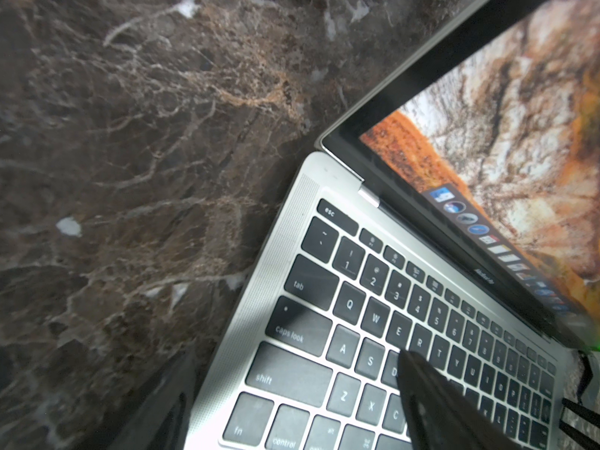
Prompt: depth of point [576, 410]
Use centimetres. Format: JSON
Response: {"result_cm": 21.2}

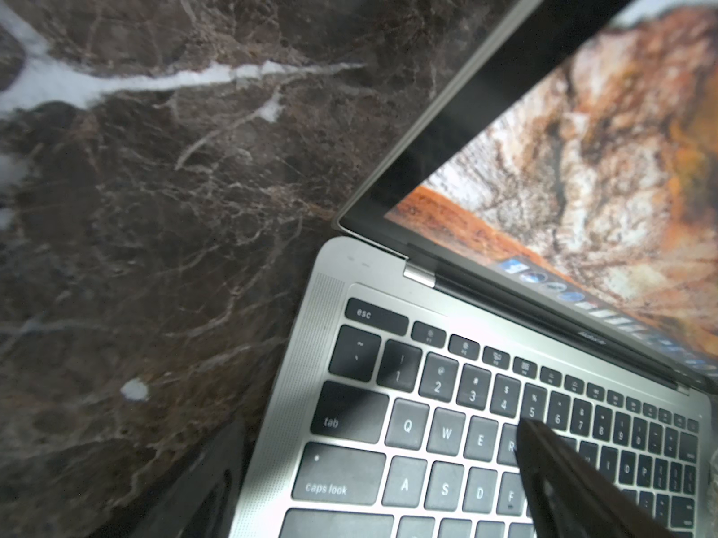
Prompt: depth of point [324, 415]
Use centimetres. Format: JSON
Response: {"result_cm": 10.5}

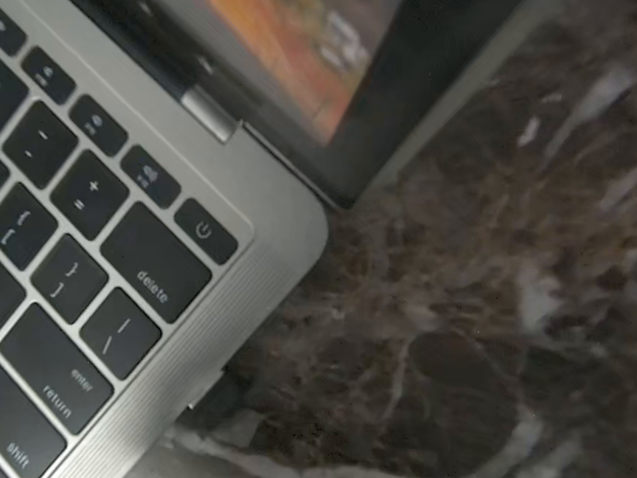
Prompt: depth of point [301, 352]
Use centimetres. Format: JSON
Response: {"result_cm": 12.6}

